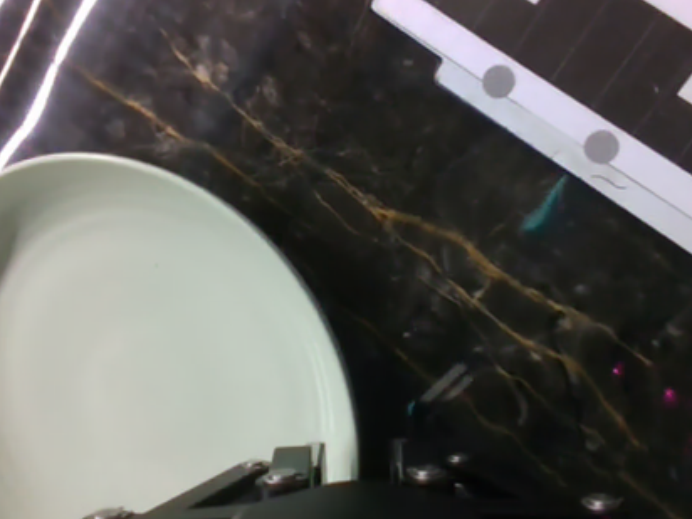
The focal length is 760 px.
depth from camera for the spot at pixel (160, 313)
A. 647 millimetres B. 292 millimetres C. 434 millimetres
B.
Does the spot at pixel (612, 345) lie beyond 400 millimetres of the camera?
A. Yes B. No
B.
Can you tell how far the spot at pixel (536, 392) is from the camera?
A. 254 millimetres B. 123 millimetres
A.
